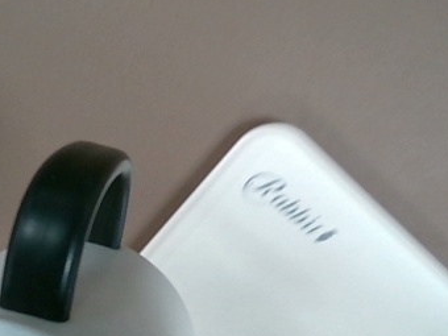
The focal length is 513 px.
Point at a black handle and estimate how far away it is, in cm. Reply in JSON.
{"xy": [66, 231], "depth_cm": 10.7}
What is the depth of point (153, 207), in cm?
38.8
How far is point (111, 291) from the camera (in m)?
0.137
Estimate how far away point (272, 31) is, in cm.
35.6
